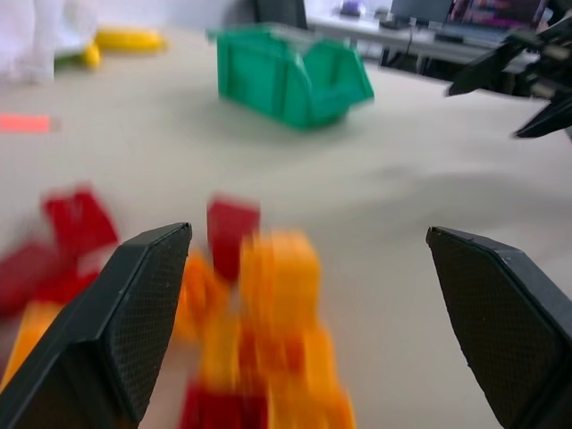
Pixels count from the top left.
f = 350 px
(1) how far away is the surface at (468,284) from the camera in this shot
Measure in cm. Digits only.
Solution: 8.1
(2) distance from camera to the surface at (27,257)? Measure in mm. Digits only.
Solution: 173
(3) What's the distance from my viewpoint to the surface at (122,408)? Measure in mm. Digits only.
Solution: 63
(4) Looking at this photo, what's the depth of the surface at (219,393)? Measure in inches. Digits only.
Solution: 4.9
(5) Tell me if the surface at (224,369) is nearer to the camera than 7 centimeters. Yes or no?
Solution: No
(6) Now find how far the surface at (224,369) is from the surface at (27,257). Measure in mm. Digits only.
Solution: 119
